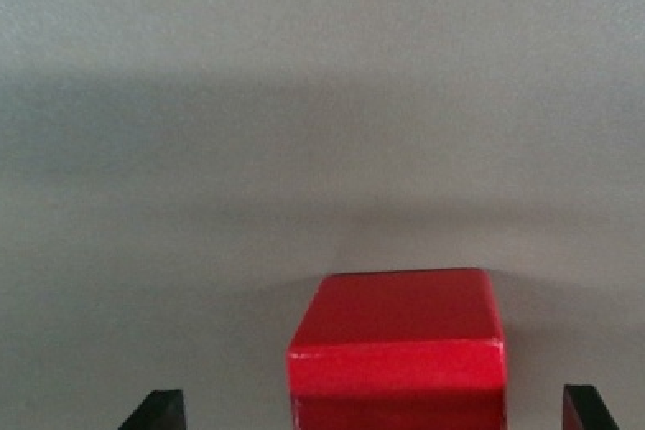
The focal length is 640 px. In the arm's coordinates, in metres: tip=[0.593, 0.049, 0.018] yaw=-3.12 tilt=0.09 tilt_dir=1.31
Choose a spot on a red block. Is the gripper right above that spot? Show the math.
Red block: pixel (397, 353)
Going straight down, the gripper lands at: (378, 400)
Error right in the image ≈ 0.006 m
Error up in the image ≈ 0.023 m
Image right, in the arm's axes = (cos(yaw), sin(yaw)) = (cos(-3.12), sin(-3.12)) = (-1.000, -0.022)
Image up, in the arm's axes = (-sin(yaw), cos(yaw)) = (0.022, -1.000)
Move = error right * image right + error up * image up = 0.006 * (-1.000, -0.022) + 0.023 * (0.022, -1.000) = (-0.005, -0.023) m
Target = tip + move = (0.593, 0.049) + (-0.005, -0.023) = (0.588, 0.026) m
Distance to move = sqrt((-0.005)^2 + (-0.023)^2) = 0.024 m
Lined up (within 0.02 m)? 0.024 >= 0.02, so no
